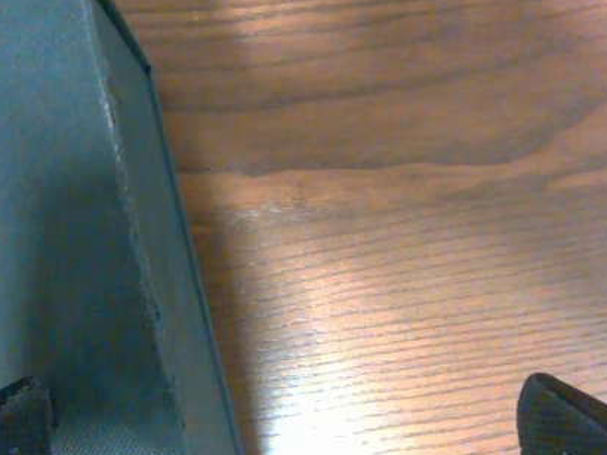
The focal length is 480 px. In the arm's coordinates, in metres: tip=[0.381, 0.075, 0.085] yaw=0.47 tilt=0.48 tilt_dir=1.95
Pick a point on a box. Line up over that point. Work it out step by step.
Box: pixel (3, 270)
Where the gripper would land: (266, 337)
Offset right in the picture ≈ -0.066 m
Offset up in the picture ≈ 0.028 m
Picture right, in the arm's axes = (cos(yaw), sin(yaw)) = (cos(0.47), sin(0.47)) = (0.892, 0.453)
Picture up, in the arm's axes = (-sin(yaw), cos(yaw)) = (-0.453, 0.892)
Move = offset right × picture right + offset up × picture up = -0.066 × (0.892, 0.453) + 0.028 × (-0.453, 0.892) = (-0.072, -0.005) m
Goal = tip + move = (0.381, 0.075) + (-0.072, -0.005) = (0.309, 0.070) m
Distance to move = √((-0.072)² + (-0.005)²) = 0.072 m
Lined up already (within 0.02 m)? 0.072 ≥ 0.02, so no
